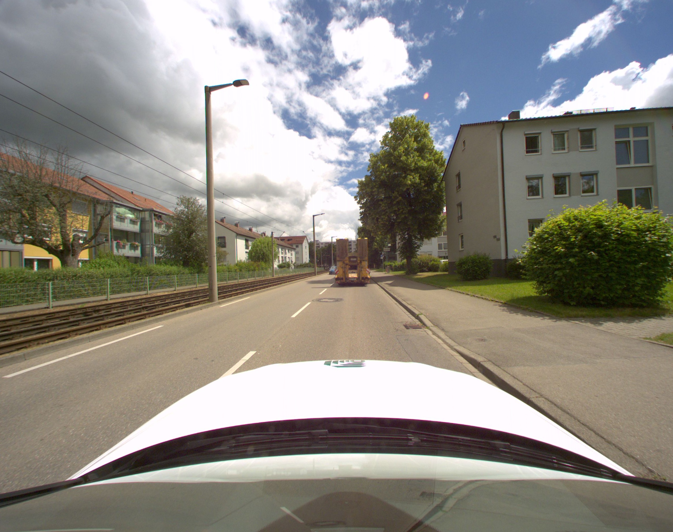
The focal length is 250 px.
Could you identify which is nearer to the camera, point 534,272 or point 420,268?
point 534,272

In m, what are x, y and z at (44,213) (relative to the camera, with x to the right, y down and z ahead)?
(-17.18, -2.91, 14.58)

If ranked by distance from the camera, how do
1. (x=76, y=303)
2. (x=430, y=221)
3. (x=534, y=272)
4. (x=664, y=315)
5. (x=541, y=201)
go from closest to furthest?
(x=664, y=315) → (x=534, y=272) → (x=76, y=303) → (x=541, y=201) → (x=430, y=221)

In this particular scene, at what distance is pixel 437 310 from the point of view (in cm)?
750

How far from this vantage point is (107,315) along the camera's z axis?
29.3 ft

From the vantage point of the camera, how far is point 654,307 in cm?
592

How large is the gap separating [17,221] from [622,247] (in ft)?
86.8

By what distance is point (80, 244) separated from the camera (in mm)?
16050

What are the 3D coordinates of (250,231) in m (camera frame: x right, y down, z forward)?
(-24.28, -8.79, 67.31)

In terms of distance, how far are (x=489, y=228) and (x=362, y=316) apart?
1360 centimetres

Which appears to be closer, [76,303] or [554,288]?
[554,288]

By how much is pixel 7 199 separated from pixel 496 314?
23.5 metres

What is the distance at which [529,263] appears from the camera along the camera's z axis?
7409 millimetres

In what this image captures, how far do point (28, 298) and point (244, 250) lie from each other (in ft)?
138

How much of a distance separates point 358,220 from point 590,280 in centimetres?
2094

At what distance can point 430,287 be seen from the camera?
45.8ft

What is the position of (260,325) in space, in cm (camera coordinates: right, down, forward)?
(-210, 155, 653)

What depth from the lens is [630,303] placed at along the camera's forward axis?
6258mm

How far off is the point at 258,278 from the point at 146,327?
2860 centimetres

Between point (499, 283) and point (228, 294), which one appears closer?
point (499, 283)

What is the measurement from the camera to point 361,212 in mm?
25373

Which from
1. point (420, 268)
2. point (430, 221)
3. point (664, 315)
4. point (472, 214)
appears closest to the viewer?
point (664, 315)

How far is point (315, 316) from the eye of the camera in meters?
7.53
